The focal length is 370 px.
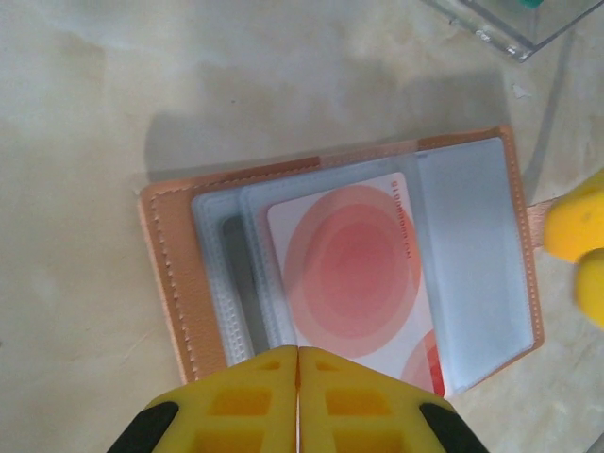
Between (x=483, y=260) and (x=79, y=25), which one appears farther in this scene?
(x=483, y=260)

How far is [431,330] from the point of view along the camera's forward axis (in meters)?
0.135

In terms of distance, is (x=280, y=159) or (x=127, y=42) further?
(x=280, y=159)

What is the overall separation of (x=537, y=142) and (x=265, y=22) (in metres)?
0.158

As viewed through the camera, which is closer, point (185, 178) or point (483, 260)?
point (185, 178)

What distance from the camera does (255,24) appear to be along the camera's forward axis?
0.375 ft

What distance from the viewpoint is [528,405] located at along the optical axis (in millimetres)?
190

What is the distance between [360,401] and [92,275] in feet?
0.232

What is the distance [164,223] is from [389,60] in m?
0.104

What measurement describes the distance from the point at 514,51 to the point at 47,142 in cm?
20.5

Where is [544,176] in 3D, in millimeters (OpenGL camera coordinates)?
(133, 29, -196)

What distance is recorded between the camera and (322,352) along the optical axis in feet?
0.281

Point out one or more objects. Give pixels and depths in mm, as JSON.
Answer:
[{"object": "card holder", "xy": [340, 283], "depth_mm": 113}, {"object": "red credit card", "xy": [354, 269], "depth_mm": 116}]

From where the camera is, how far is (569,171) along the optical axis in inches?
8.27

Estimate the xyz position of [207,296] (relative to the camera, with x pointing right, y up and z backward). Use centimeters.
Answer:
(-2.5, -1.9, -10.5)

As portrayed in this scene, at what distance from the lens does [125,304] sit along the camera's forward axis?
0.318ft

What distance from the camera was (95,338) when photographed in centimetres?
9.3

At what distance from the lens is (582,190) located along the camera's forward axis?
0.373 ft
